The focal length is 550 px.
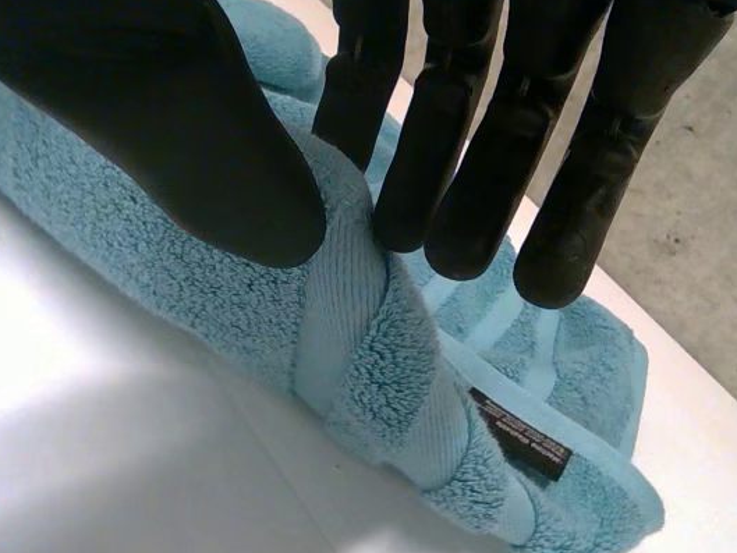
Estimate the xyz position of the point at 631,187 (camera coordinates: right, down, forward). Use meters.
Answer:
(0.293, -0.099, 0.604)

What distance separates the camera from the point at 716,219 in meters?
0.560

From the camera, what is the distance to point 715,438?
48.8cm

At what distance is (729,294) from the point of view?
0.561m

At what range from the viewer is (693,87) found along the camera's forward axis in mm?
559

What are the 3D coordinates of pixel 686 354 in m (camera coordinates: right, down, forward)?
(0.345, 0.085, 0.582)

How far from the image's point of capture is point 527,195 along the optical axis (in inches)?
26.35

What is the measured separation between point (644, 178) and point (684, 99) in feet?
0.287

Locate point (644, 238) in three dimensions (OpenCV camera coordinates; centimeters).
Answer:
(30.7, -4.2, 60.3)

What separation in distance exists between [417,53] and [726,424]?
56.7 centimetres

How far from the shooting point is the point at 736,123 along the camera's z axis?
1.777 feet

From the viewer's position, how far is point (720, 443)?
485 mm

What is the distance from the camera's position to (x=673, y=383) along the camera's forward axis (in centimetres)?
52.2

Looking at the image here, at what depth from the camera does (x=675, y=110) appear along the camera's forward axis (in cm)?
57.1
